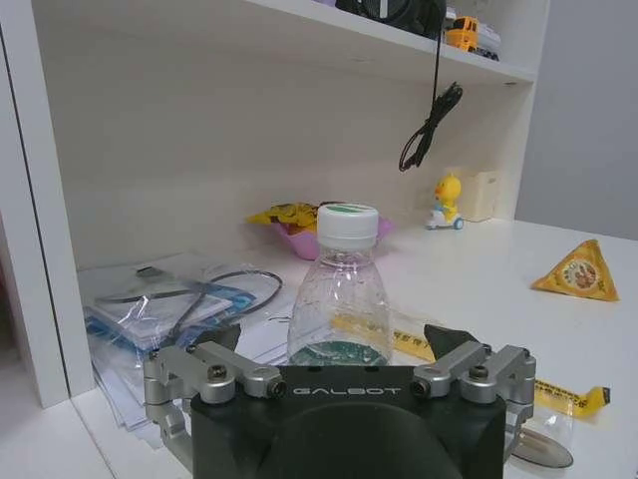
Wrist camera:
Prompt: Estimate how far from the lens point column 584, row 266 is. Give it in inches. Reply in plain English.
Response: That's 20.5 in.

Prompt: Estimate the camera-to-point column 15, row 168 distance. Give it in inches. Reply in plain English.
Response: 10.0 in, roughly.

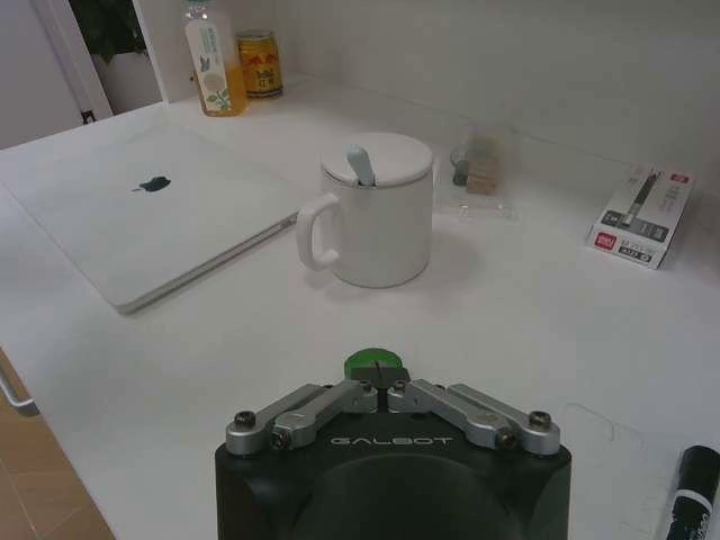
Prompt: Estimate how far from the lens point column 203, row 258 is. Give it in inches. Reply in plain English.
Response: That's 15.0 in.

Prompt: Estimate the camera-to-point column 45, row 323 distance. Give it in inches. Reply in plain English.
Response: 13.4 in, roughly.

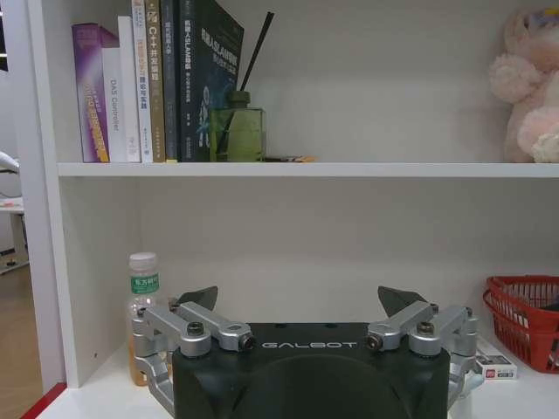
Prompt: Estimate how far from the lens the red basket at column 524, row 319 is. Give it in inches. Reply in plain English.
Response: That's 22.7 in.

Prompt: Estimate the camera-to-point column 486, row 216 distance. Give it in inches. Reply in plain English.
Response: 27.6 in, roughly.

